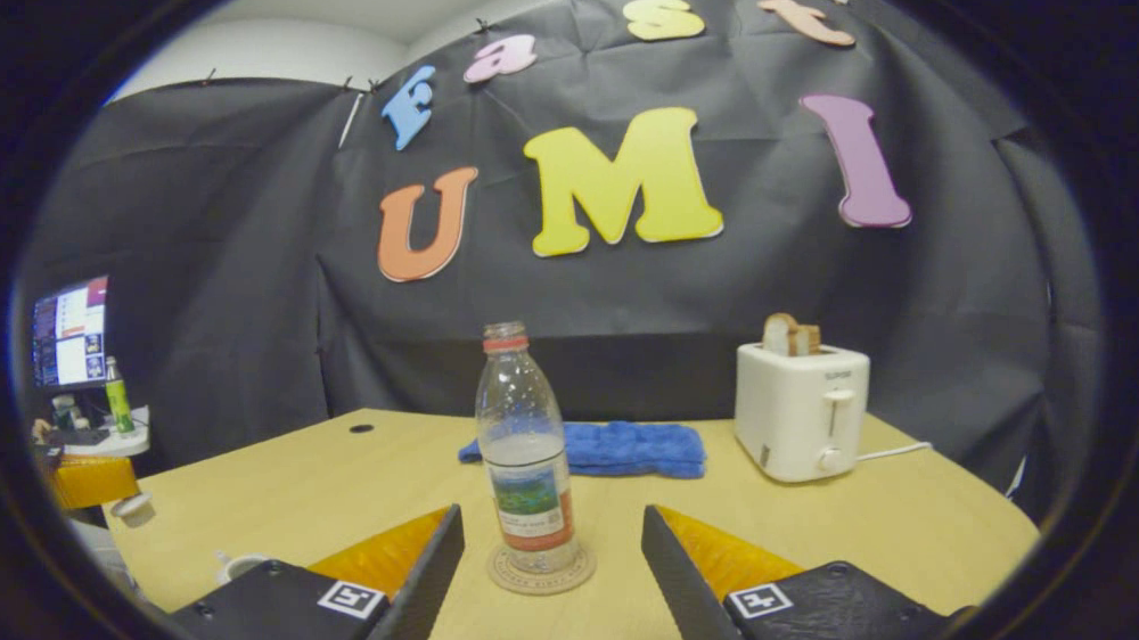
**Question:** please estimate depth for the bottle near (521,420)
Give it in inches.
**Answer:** Around 9.1 inches.

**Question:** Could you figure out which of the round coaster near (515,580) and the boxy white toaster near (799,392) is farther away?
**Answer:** The boxy white toaster is further away.

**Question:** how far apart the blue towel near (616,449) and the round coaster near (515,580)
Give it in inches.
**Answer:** roughly 11.2 inches

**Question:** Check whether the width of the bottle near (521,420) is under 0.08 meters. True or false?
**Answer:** true

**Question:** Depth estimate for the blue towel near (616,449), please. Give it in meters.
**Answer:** Roughly 0.501 meters from the viewpoint.

